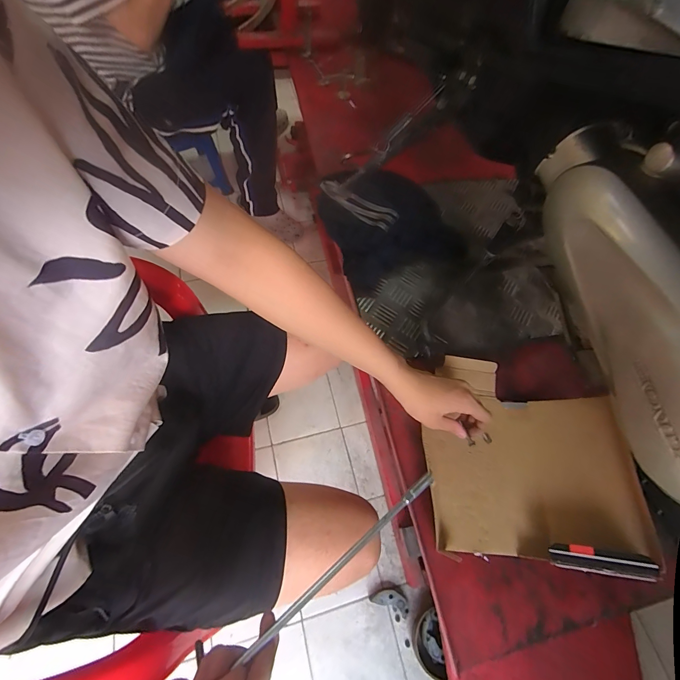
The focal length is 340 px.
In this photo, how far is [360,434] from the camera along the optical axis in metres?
0.952

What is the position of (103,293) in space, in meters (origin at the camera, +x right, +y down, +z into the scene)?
(-0.174, -0.034, 0.250)

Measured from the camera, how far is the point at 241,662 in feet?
0.890

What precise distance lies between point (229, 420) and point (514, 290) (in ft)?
1.820

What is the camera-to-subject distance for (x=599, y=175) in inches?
12.21

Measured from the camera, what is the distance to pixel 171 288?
544 mm

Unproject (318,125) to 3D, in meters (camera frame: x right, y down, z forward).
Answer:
(-0.049, -0.475, 0.755)

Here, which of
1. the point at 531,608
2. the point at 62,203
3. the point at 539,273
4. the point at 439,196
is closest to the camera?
the point at 62,203

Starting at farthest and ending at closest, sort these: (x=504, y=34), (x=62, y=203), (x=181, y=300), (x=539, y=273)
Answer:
(x=539, y=273), (x=181, y=300), (x=504, y=34), (x=62, y=203)

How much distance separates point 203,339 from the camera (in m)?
0.518

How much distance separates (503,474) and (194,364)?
0.470 meters

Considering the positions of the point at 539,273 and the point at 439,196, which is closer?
the point at 539,273

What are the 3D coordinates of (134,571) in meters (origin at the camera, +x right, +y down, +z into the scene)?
(-0.220, 0.247, 0.364)

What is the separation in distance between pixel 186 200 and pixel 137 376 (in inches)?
7.21

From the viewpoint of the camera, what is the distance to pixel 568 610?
420mm

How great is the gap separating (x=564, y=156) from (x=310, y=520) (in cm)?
50.2

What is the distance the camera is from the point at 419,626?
2.463 feet

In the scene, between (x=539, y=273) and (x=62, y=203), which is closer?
(x=62, y=203)

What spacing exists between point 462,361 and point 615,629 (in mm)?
625

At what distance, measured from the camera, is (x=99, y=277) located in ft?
0.798

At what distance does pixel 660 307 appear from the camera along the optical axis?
273 mm

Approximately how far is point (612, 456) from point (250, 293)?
1.603 feet

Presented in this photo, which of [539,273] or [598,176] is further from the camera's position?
[539,273]
